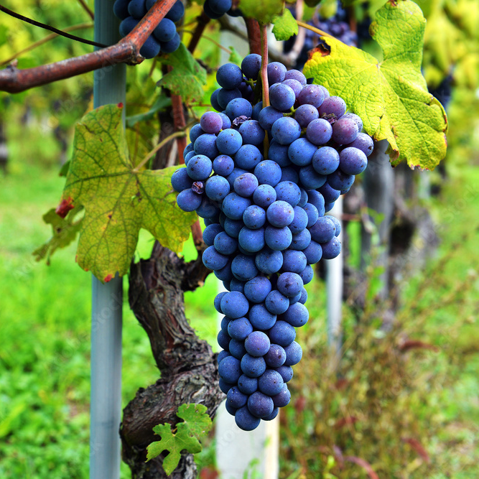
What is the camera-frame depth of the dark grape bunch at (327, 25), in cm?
177.5
